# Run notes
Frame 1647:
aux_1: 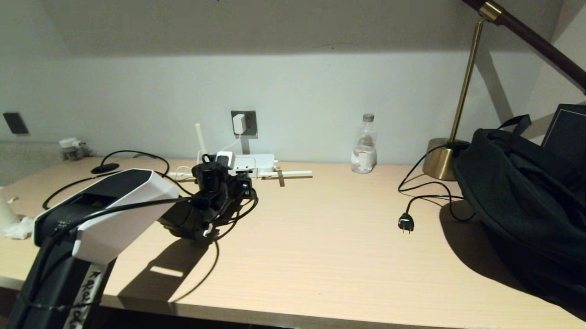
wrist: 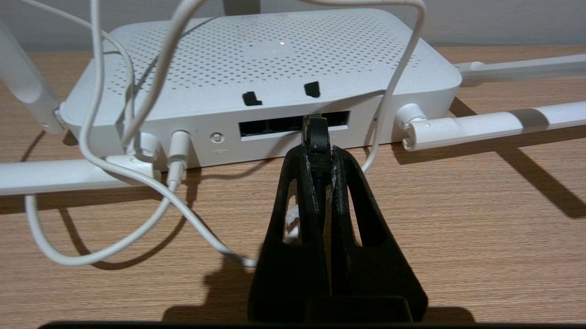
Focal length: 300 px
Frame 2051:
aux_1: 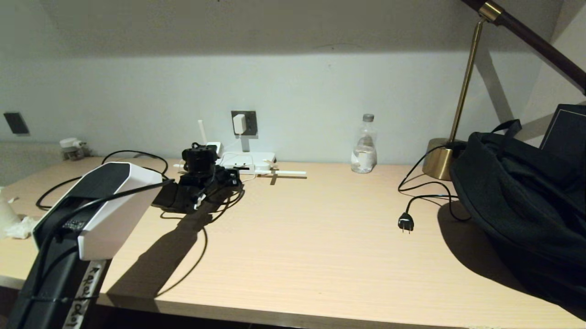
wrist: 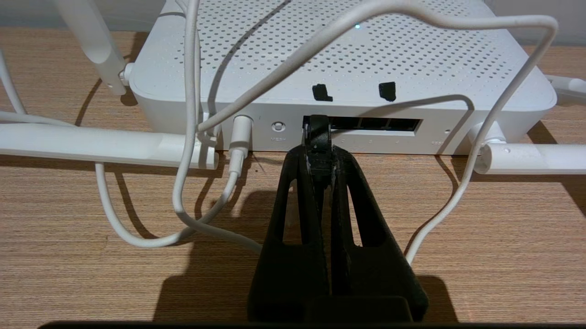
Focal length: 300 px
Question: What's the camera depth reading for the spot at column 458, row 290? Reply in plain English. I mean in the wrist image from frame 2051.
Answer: Looks like 13.0 cm.

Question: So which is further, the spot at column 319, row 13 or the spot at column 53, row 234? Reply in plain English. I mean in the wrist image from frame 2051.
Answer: It would be the spot at column 319, row 13.

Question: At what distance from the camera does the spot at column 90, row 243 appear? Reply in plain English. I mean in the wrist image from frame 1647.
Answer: The camera is 13.9 cm from the spot at column 90, row 243.

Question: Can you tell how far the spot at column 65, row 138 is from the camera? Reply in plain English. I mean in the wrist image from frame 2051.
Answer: The depth is 13.1 cm.

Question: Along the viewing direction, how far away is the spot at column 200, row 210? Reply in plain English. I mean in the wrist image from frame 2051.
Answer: Depth: 14.9 cm.

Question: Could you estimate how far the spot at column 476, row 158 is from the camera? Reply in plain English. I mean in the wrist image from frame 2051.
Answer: Approximately 15.2 cm.

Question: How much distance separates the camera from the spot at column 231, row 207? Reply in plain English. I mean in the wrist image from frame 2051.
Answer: About 15.1 cm.

